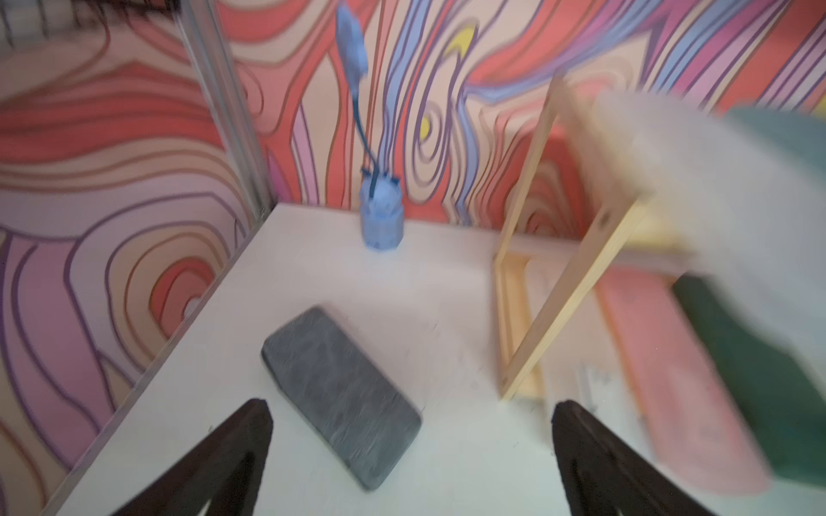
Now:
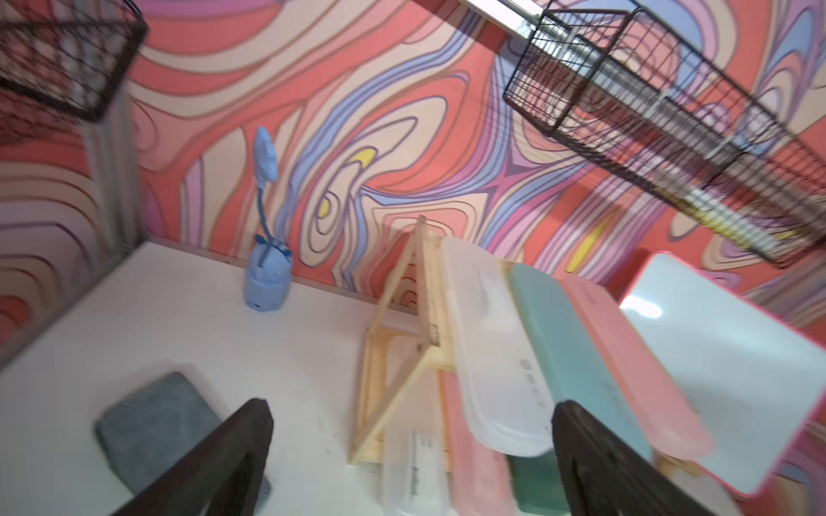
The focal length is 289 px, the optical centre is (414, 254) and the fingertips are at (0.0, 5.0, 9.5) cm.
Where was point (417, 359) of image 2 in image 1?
[603, 238]
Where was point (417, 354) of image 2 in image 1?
[599, 232]
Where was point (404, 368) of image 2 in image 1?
[573, 267]
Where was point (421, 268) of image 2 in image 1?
[578, 126]
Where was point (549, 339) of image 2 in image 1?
out of view
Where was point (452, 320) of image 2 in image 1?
[652, 171]
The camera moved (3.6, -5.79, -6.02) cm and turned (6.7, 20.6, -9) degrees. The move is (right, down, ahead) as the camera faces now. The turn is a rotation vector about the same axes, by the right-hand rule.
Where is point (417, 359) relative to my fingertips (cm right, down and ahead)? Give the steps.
In image 1: (603, 238)
Lens distortion: small, but non-square pixels can throw off triangulation
Depth by eye ≈ 23.6 cm
Right of the camera ≈ 0.2 cm
Down from the camera ≈ 8.1 cm
Offset = (right, down, depth) − fingertips = (0.2, 8.1, 23.6) − (0.0, 5.0, 9.5) = (0.2, 3.1, 14.1) cm
Between the fingers? no
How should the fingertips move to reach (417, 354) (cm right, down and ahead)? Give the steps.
In image 1: (599, 232)
Lens distortion: small, but non-square pixels can throw off triangulation
Depth by eye ≈ 23.9 cm
Right of the camera ≈ 0.2 cm
Down from the camera ≈ 7.8 cm
Offset = (right, down, depth) − fingertips = (0.2, 7.8, 23.9) − (0.0, 5.0, 9.5) = (0.2, 2.8, 14.4) cm
Between the fingers? no
